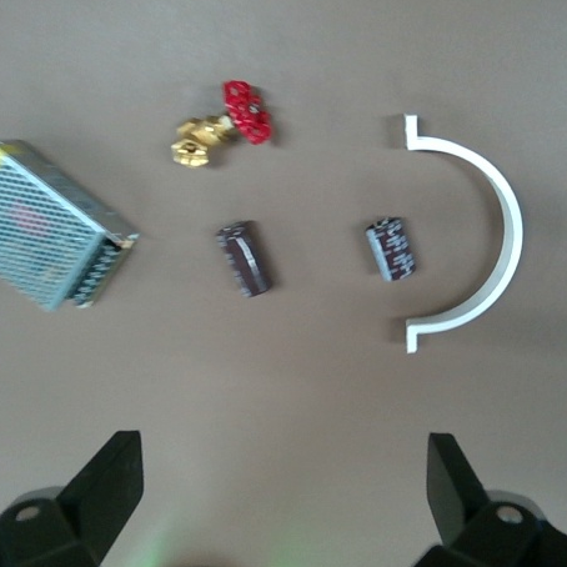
The real width of the dark electrolytic capacitor near (387, 236) is roughly 29 mm.
The red-handled brass valve near (245, 118) sits 354 mm from the camera.
A ruler laid along the dark electrolytic capacitor near (387, 236) would read about 50 mm.
